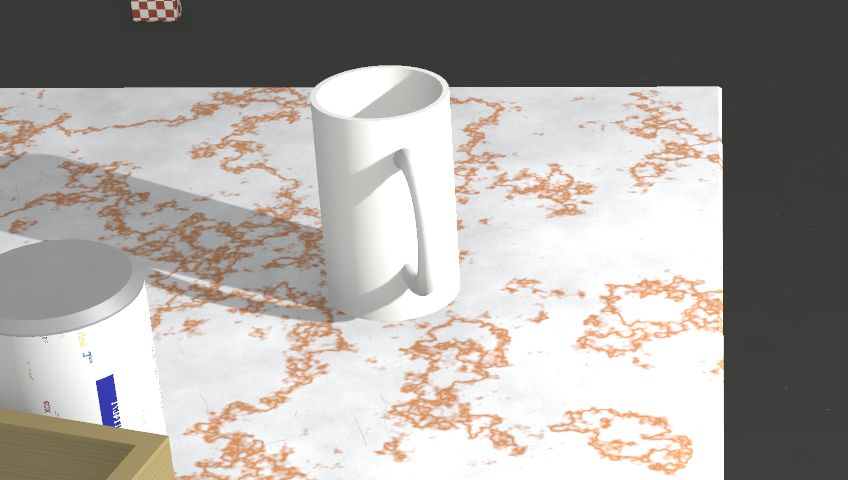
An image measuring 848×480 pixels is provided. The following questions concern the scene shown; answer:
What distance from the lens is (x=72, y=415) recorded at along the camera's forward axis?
2.511 ft

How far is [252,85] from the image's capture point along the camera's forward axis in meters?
2.822

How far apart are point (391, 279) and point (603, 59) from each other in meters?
1.929

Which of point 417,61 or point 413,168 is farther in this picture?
point 417,61

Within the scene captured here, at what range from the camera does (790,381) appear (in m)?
2.041

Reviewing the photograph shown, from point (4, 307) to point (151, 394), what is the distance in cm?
7.1

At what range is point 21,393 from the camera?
0.761 m

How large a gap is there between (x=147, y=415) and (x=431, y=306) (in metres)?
0.205

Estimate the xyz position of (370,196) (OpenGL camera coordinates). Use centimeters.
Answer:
(-2.5, 2.0, -92.3)

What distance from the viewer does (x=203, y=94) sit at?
1.214 metres

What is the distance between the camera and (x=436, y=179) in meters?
0.930

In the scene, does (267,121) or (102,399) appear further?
(267,121)

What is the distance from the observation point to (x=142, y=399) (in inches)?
30.91

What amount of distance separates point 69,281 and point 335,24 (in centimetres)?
226.7

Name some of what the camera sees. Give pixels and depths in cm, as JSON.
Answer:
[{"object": "mug", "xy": [386, 191], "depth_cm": 92.1}]

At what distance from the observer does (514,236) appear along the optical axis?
3.359 ft

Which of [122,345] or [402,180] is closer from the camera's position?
[122,345]

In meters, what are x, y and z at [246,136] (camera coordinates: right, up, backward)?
(-0.104, 0.061, -1.155)
